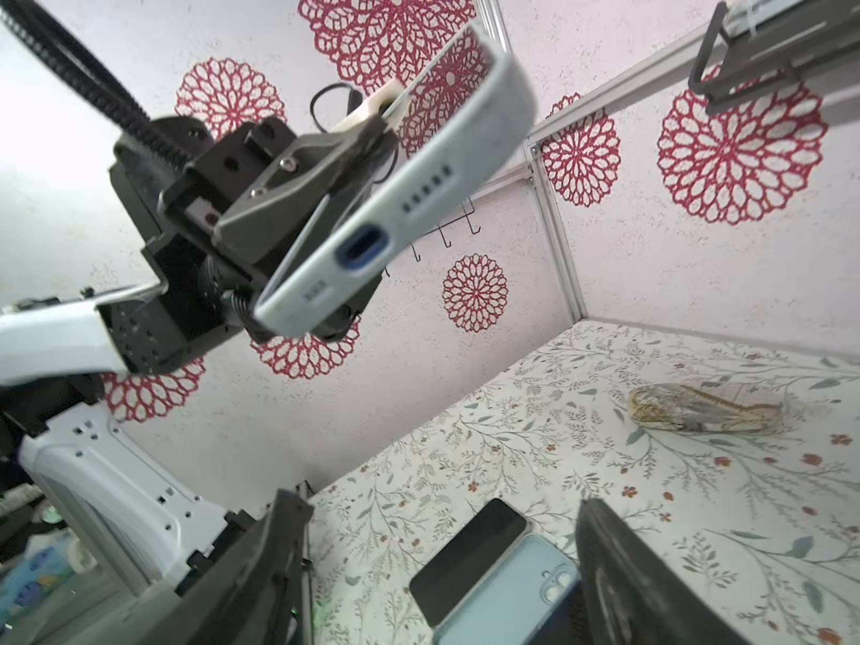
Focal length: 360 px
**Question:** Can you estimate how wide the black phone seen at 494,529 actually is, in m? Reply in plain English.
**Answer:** Edge to edge, the black phone seen at 494,529 spans 0.06 m.

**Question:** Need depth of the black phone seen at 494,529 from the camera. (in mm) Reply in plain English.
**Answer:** Looking through the camera, the black phone seen at 494,529 is about 431 mm away.

